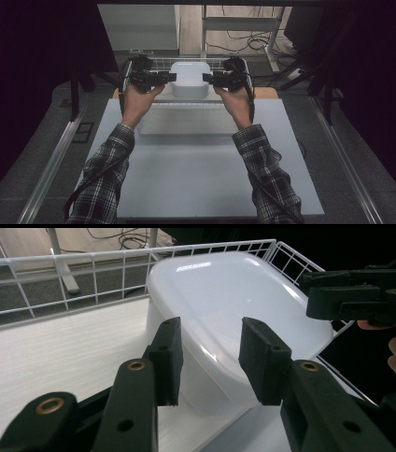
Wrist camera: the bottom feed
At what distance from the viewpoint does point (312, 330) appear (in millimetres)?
265

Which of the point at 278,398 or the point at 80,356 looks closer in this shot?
the point at 278,398

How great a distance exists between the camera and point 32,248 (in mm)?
1423

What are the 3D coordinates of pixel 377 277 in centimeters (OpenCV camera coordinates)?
(15.8, -5.5, 17.7)

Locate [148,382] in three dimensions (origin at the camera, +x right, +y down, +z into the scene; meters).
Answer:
(-0.016, 0.014, 0.065)

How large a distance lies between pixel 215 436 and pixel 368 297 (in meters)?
0.283

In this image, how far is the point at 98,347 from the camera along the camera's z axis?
0.379 metres

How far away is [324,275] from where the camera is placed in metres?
0.184

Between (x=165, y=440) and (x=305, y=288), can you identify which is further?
(x=165, y=440)

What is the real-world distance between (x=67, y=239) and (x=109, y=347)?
5.488 ft

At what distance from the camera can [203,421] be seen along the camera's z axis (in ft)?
1.111

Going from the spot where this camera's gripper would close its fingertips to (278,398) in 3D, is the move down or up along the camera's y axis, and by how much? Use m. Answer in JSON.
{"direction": "down", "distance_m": 0.023}

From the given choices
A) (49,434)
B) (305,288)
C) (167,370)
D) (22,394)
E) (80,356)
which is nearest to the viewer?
(49,434)

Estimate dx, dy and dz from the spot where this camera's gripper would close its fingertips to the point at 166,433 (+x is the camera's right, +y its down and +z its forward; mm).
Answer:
(-58, 142, 199)

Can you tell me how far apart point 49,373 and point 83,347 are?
0.067m

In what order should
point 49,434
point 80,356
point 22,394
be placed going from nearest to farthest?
point 49,434
point 22,394
point 80,356

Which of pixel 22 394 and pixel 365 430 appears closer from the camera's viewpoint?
pixel 365 430

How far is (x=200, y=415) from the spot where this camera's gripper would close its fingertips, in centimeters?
26.3

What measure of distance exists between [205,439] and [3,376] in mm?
325

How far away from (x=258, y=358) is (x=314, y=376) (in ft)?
0.082

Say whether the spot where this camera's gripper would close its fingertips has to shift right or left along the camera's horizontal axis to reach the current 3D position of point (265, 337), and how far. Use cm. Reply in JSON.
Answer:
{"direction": "right", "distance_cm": 1.9}

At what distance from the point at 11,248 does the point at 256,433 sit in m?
1.872

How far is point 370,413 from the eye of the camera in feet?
0.216

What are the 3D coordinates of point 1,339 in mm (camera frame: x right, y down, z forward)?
(-331, -1, 339)

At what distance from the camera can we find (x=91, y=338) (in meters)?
0.386

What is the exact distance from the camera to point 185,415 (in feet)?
1.107

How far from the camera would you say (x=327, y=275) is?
18.2cm
